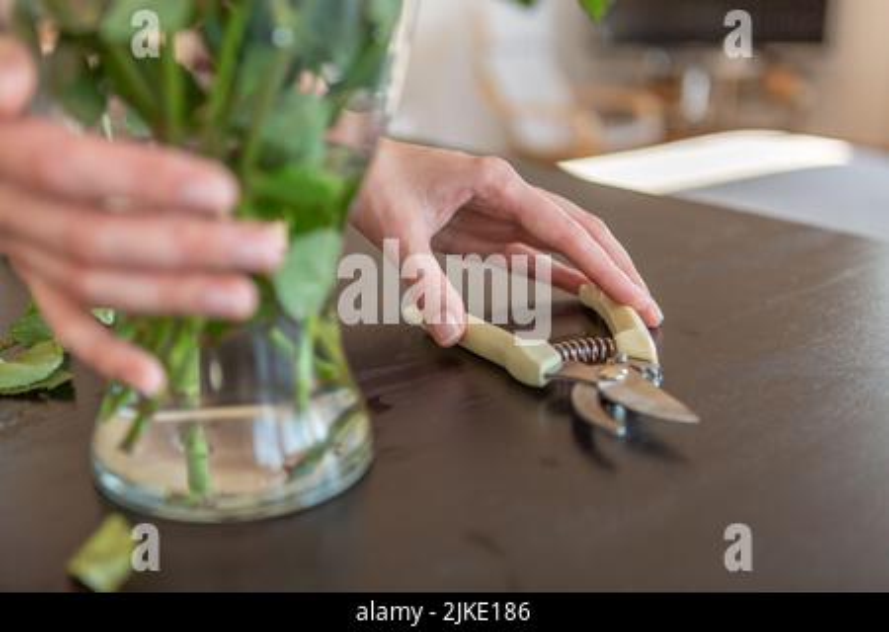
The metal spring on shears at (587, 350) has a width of 12 millimetres.
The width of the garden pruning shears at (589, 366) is 60 millimetres.
